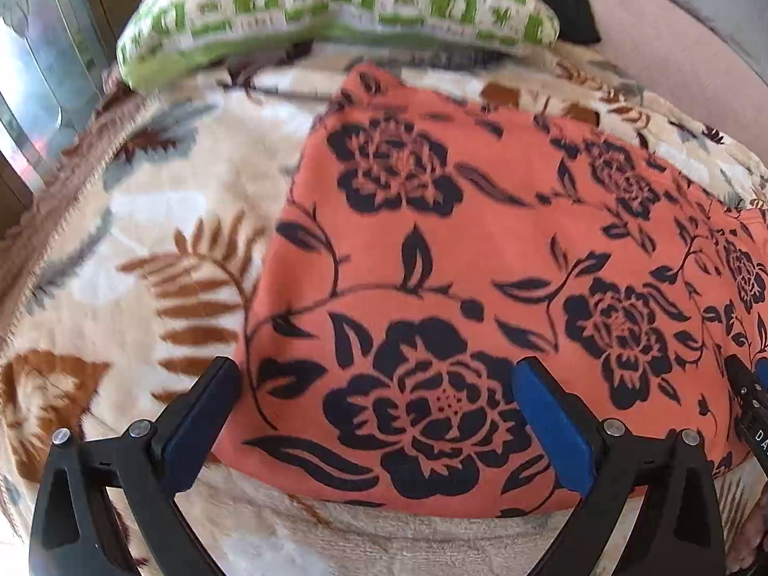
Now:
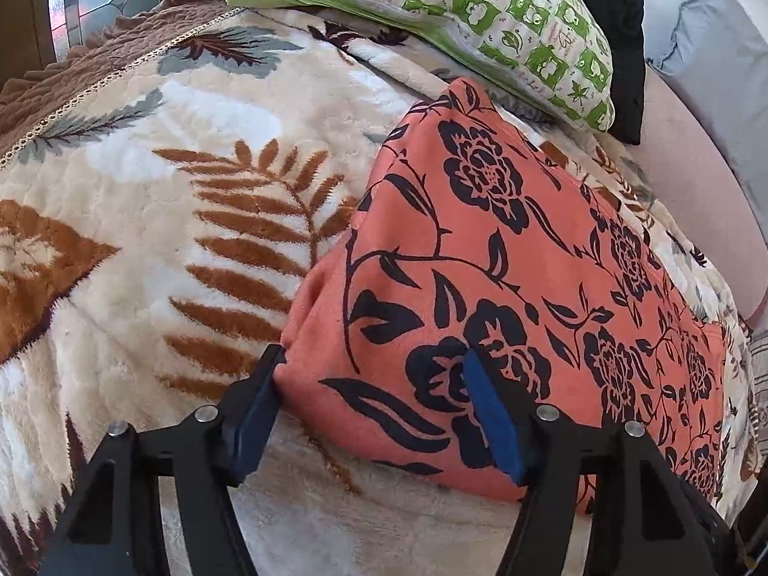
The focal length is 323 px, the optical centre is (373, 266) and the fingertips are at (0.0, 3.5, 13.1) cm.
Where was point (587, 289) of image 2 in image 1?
[565, 239]
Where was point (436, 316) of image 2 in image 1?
[338, 359]
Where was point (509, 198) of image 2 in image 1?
[431, 178]
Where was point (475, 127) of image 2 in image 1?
[377, 116]
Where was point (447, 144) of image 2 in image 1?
[341, 155]
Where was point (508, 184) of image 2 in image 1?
[428, 162]
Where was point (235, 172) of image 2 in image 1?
[176, 264]
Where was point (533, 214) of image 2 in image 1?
[468, 183]
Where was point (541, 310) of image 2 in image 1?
[488, 299]
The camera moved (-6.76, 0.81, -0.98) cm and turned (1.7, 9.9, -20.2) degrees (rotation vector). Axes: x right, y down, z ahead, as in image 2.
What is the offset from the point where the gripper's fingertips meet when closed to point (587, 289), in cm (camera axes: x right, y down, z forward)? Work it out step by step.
Same point in image 1: (565, 239)
Lens distortion: too large to triangulate
Depth by eye ≈ 18.0 cm
Right of the camera ≈ 14.3 cm
Down from the camera ≈ 1.5 cm
From the fingertips = (right, down, depth) − fingertips = (14.3, 1.5, 18.0) − (0.0, 3.5, 13.1) = (14.3, -2.0, 4.9) cm
Between the fingers? no
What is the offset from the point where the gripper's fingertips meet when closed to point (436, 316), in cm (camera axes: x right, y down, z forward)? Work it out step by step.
Same point in image 1: (338, 359)
Lens distortion: small
With the camera's turn undone = (338, 359) rotated by (-1.7, -9.9, 20.2) degrees = (247, 345)
Disparity in x = 247 − 436 = -189 px
Pixels from centre = 247 − 373 = -126 px
Depth = (focal length × move right − pixels from centre × move ahead) ÷ disparity = (323 × (-6.76) − (-126) × (-0.98)) ÷ (-189) = (-2183.48 − 123.48) ÷ (-189) = -2306.96 ÷ (-189) = 12.2 cm
Right of the camera = (x − centre x) × depth ÷ focal length = (436 − 373) × 12.2 ÷ 323 = 2.4 cm
Down from the camera = (y − centre y) × depth ÷ focal length = (316 − 266) × 12.2 ÷ 323 = 1.9 cm
From the fingertips = (right, down, depth) − fingertips = (2.4, 1.9, 12.2) − (0.0, 3.5, 13.1) = (2.4, -1.6, -0.9) cm
Between the fingers? maybe
